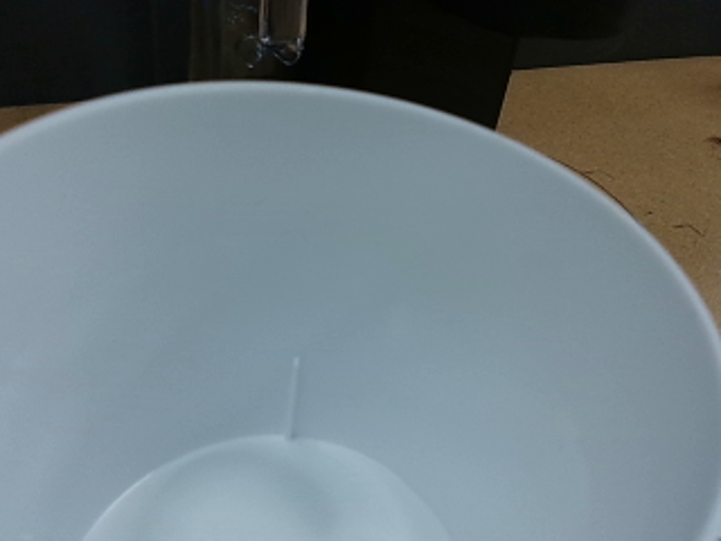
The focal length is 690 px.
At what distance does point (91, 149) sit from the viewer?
0.076 m

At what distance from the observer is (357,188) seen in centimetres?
9.6

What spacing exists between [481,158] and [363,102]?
0.016 metres

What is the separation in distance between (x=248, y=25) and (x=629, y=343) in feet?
1.227

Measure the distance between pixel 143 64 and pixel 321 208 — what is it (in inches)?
23.71

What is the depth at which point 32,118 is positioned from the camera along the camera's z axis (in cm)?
58.6

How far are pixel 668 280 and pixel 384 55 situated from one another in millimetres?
363

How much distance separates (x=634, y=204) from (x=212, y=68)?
0.391 meters

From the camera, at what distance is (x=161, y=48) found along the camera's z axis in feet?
1.649

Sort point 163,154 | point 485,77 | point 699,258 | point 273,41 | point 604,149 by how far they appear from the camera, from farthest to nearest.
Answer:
point 604,149 > point 699,258 > point 485,77 > point 273,41 > point 163,154

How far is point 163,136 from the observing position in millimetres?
82

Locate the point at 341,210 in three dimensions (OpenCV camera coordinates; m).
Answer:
(-0.004, -0.009, 0.099)

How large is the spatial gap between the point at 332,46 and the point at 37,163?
0.388m

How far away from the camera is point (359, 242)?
103 millimetres

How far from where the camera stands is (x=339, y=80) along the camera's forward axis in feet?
1.442

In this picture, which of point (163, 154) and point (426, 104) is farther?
point (426, 104)

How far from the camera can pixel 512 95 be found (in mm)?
788

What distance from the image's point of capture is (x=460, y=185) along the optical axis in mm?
91

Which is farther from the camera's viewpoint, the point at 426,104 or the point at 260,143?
the point at 426,104

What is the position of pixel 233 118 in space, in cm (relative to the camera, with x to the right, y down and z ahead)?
(-1.7, -1.8, 8.4)

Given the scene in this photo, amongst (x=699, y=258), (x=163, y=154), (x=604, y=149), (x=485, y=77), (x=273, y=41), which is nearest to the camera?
(x=163, y=154)

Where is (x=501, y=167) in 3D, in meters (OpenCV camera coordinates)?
(0.016, -0.013, 0.087)

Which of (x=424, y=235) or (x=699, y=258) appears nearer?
(x=424, y=235)
